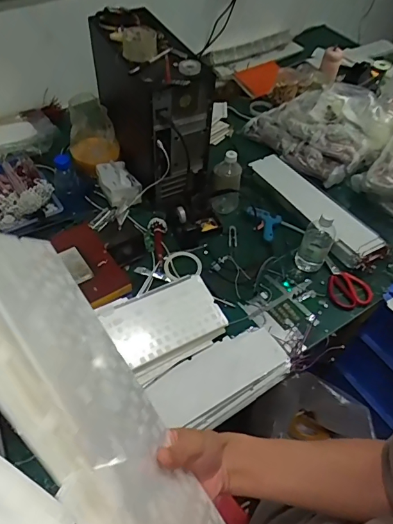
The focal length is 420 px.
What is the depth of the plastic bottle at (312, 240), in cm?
103.3
